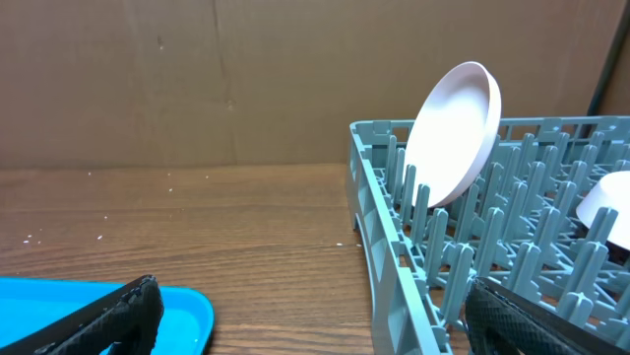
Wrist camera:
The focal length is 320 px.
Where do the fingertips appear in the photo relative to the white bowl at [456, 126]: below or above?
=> In the photo, the fingertips are below the white bowl at [456, 126].
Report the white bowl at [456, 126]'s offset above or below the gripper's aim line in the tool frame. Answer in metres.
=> Go 0.043 metres down.
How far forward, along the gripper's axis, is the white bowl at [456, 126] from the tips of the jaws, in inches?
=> Approximately 13.1 inches.
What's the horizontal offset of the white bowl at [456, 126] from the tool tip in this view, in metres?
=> For the white bowl at [456, 126]: 0.185 metres right.
